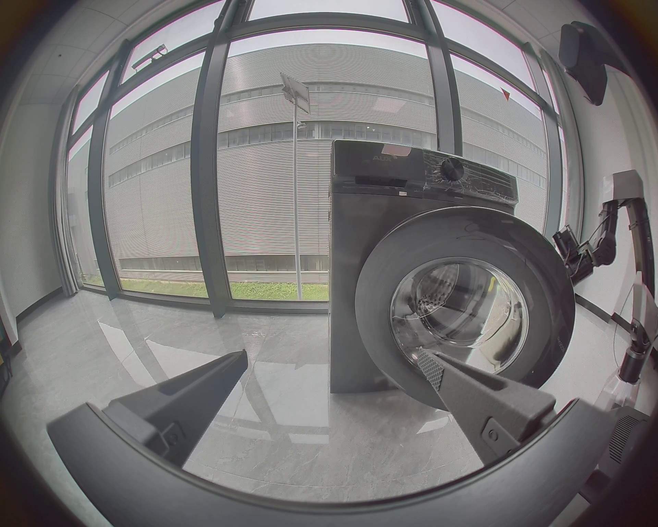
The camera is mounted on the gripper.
Q1. Which is the more faraway one, the spot at pixel (261, 401) or the open door near (465, 302)?
A: the spot at pixel (261, 401)
B: the open door near (465, 302)
A1. A

Q2. What's the camera's distance to the spot at pixel (373, 371)?
A: 5 inches
B: 45 inches
C: 10 inches
D: 22 inches
A2. D

Q3. Depth reading at the spot at pixel (307, 184)?
A: 22 inches
B: 38 inches
A3. B

Q4. Identify whichever of the spot at pixel (227, 297) and the spot at pixel (209, 145) lies farther from the camera.
A: the spot at pixel (227, 297)
B: the spot at pixel (209, 145)
A4. A

Q5. Depth to the spot at pixel (362, 149), please.
A: 14 inches
B: 59 inches
C: 7 inches
D: 28 inches
A5. A

Q6. Report the depth value at the spot at pixel (234, 304).
A: 45 inches
B: 117 inches
C: 73 inches
D: 188 inches
A6. A

